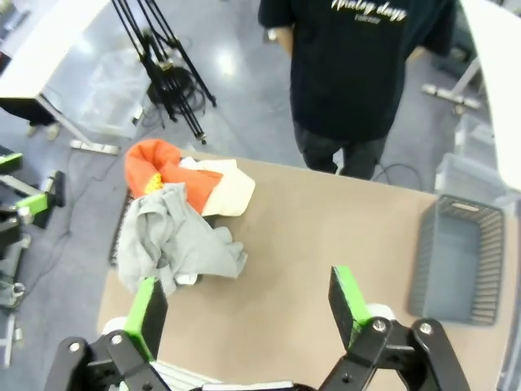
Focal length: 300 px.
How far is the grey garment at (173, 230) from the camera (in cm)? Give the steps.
True size ≈ 18.5 cm
Edge pixels: (163, 187), (184, 273)
Size in pixels = √((184 − 163)² + (273 − 187)²) = 89 px
Depth = focal length × true size / size in pixels = 300 × 18.5 / 89 = 62.4 cm
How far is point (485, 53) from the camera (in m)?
0.87
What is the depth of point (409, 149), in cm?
171.0
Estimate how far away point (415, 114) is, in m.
1.78
